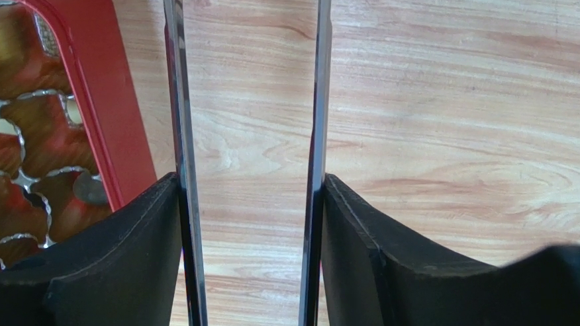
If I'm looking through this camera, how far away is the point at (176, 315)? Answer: Somewhere near 33.3 centimetres.
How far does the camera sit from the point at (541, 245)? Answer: That's 30.3 centimetres.
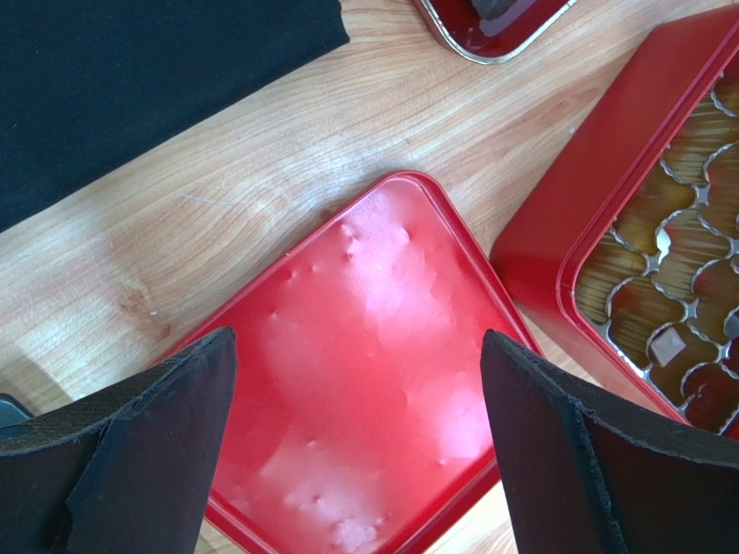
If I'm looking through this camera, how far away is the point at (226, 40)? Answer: Somewhere near 19.4 centimetres.
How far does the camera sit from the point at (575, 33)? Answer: That's 26.2 centimetres.
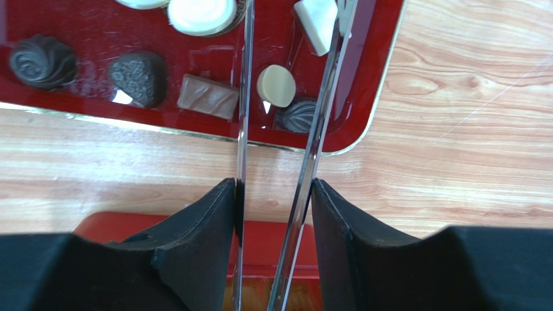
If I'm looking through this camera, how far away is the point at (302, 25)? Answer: Somewhere near 17.8 centimetres.
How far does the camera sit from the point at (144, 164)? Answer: That's 18.7 centimetres.
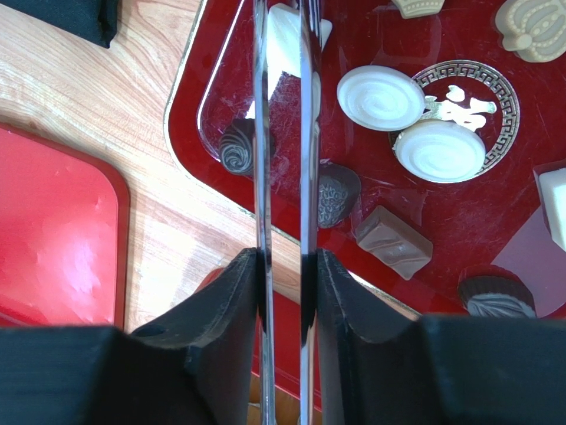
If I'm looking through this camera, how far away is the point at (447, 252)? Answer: Somewhere near 19.7 centimetres.
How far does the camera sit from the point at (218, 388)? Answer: That's 6.8 centimetres.
